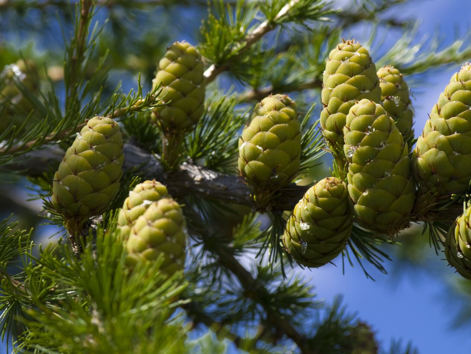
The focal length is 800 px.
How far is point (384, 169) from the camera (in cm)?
20.2
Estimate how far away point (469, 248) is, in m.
0.20
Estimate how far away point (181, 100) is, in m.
0.24
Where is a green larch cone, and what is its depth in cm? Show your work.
Position in the image: (378, 169)
Edges: (365, 100), (390, 234)
Size in pixels = √((390 − 365)² + (234 − 100)²) = 136 px
Real size ≈ 3.5 cm
Depth = focal length × real size / size in pixels = 800 × 3.5 / 136 = 20.6 cm
